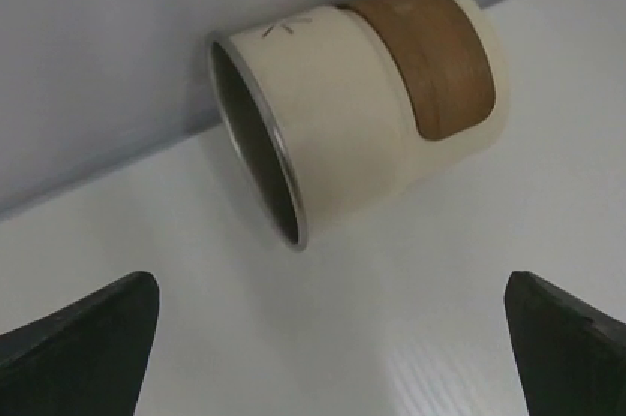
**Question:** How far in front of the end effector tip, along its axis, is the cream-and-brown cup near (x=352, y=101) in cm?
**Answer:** 6 cm

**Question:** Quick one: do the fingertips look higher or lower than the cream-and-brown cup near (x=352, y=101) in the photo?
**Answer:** lower

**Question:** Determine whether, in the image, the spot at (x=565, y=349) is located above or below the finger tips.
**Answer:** below

